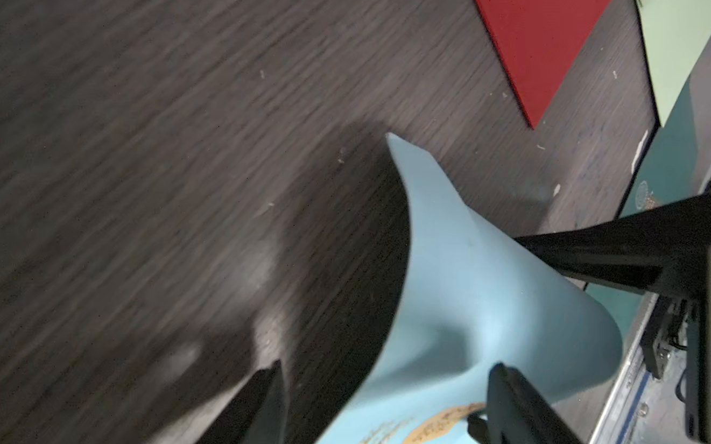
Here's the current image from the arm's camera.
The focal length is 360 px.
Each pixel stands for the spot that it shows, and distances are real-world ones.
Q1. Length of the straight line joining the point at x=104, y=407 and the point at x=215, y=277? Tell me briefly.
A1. 33 mm or so.

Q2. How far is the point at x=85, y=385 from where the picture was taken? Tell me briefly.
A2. Somewhere near 85 mm.

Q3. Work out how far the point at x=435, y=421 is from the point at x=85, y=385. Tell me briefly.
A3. roughly 109 mm

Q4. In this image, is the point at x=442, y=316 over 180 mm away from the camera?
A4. no

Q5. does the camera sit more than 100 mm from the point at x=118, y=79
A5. no

